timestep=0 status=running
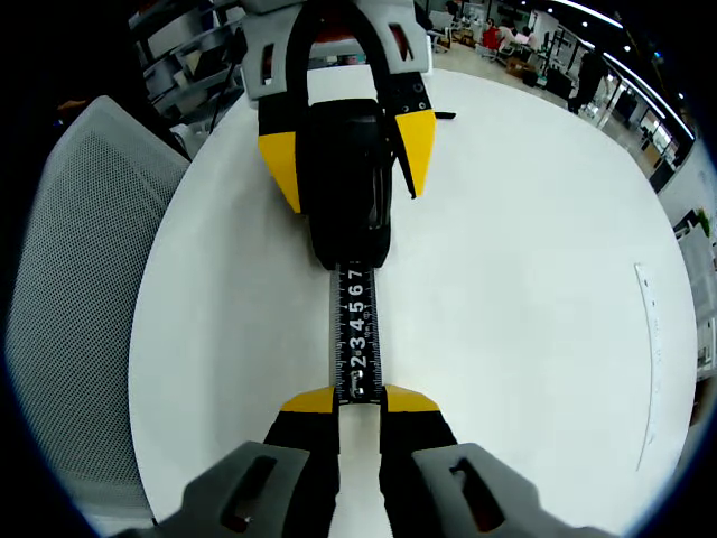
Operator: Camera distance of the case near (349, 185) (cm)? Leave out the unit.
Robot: 10.6
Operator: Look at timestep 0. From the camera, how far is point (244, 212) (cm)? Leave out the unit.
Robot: 17.7
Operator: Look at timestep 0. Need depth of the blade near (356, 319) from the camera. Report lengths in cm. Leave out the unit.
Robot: 12.3
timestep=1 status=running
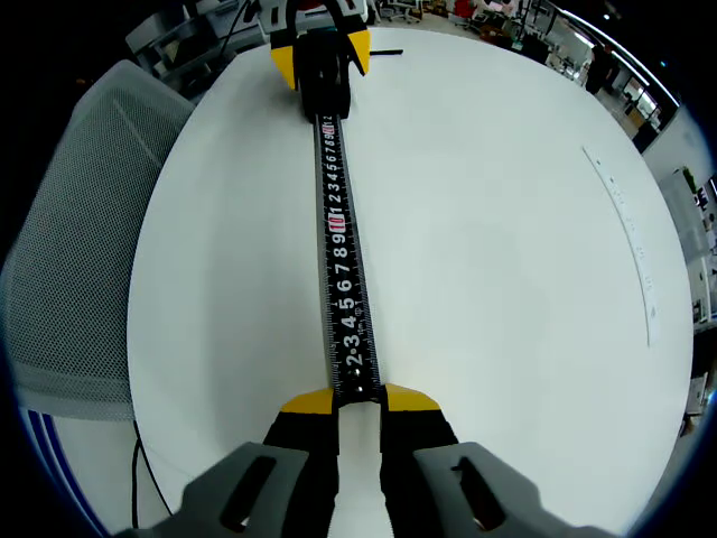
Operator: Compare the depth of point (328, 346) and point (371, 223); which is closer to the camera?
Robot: point (328, 346)
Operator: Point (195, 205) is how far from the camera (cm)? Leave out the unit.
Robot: 16.5
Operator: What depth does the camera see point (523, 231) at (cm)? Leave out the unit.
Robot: 15.3
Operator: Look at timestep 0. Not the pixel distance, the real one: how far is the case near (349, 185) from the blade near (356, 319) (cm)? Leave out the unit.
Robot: 6.8
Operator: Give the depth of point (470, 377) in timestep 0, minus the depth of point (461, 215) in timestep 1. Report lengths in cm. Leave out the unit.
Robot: -3.2
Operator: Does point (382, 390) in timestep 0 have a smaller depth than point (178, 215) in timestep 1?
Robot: Yes
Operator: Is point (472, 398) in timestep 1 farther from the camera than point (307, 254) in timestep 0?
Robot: No
